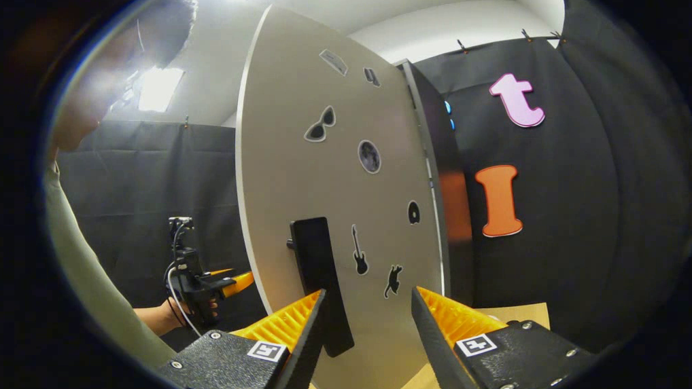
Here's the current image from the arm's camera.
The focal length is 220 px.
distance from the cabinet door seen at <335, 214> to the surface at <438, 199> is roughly 30.7 centimetres
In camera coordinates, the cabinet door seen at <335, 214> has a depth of 22.4 centimetres.
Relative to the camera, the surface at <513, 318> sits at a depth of 55.8 centimetres.
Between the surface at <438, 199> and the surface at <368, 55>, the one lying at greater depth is the surface at <438, 199>.
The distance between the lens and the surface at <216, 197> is 117.7 centimetres.
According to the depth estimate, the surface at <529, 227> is 64.8 centimetres from the camera.
